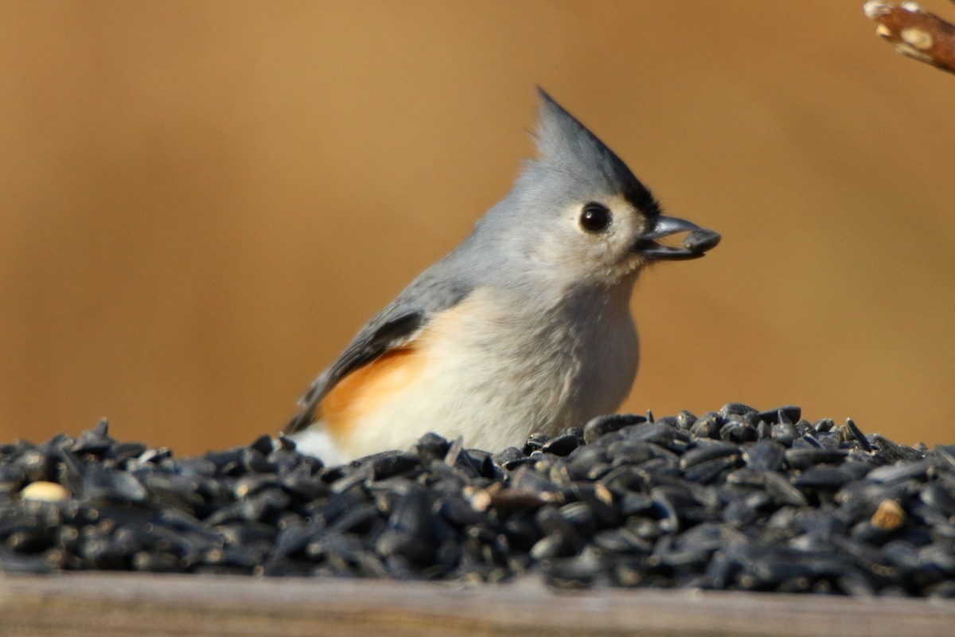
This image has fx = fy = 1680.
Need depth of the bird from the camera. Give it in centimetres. 29
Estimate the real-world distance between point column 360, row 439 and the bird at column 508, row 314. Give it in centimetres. 3
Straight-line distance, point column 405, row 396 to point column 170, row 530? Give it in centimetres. 9
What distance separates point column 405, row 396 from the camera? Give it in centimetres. 28
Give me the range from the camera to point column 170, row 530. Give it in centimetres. 20
